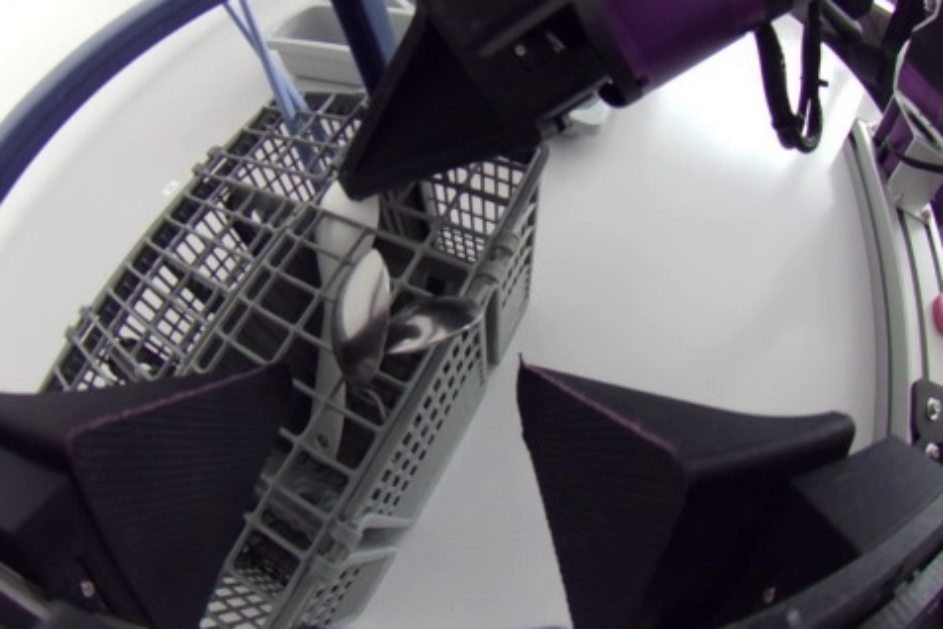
Sanity check: how long is the metal spoon at (439, 317) really? Reply in plain English. close to 2.9 cm
The metal spoon at (439, 317) width? Reply in plain English. Around 1.5 cm, I'd say.
Is the metal spoon at (439, 317) farther from the camera than the basket at (252, 283), or is it the other way around? Reply in plain English. The basket.
